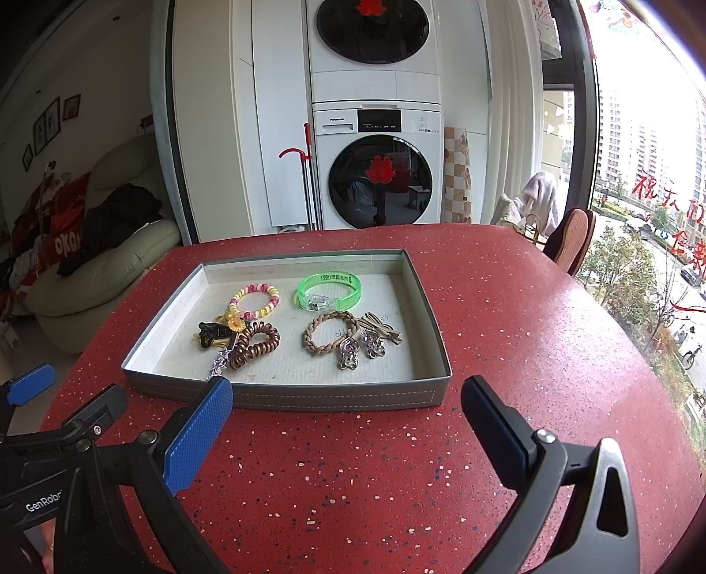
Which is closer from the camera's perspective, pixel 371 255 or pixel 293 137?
pixel 371 255

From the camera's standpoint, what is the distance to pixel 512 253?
1.313 ft

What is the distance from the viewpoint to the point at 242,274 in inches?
14.06

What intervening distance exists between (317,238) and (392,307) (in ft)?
0.813

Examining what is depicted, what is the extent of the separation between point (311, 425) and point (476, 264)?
12.73 inches

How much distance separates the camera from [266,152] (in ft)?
3.593

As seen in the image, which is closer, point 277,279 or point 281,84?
point 277,279

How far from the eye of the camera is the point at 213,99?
2.255ft

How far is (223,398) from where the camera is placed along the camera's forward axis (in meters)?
0.095

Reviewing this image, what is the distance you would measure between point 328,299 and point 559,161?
1.793 m

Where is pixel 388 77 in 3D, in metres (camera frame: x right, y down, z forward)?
(0.183, -0.966, 0.867)

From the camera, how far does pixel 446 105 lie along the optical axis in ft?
3.398

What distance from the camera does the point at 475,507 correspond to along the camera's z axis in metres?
0.121

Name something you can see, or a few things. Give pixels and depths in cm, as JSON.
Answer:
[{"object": "jewelry tray", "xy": [287, 395], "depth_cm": 18.1}]

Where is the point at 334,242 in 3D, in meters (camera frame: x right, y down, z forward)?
(-0.020, -0.102, 0.460)

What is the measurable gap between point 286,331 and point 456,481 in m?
0.205

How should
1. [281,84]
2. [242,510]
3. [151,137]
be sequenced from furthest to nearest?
[151,137] → [281,84] → [242,510]

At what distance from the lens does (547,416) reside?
164mm
